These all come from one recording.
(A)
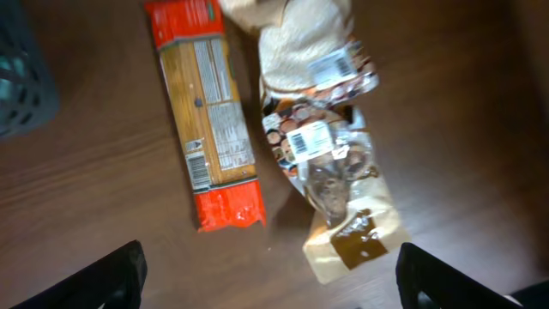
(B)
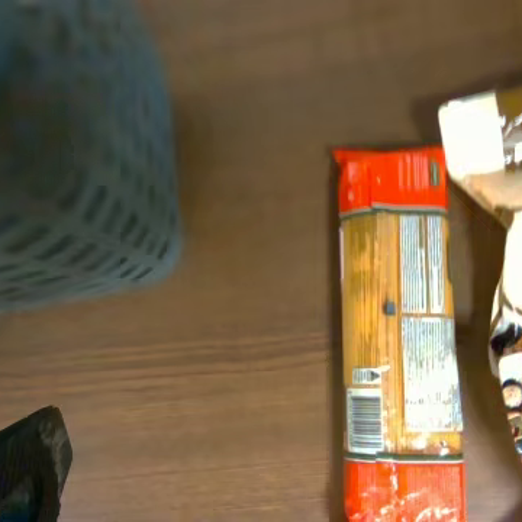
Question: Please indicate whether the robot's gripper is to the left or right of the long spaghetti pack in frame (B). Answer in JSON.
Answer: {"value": "left"}

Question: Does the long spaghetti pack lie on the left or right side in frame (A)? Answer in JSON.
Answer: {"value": "left"}

